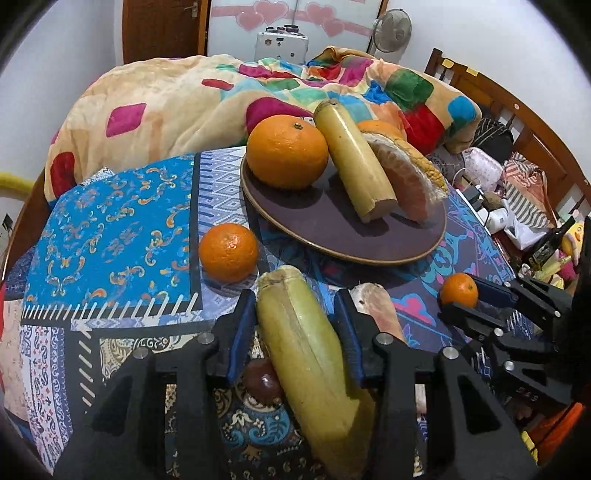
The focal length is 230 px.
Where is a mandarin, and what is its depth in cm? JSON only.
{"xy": [228, 251], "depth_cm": 12.5}
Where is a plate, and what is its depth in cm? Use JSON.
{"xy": [332, 236], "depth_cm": 16.1}
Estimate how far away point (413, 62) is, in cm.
120.2
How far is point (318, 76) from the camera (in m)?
0.800
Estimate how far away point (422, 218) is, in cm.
17.7
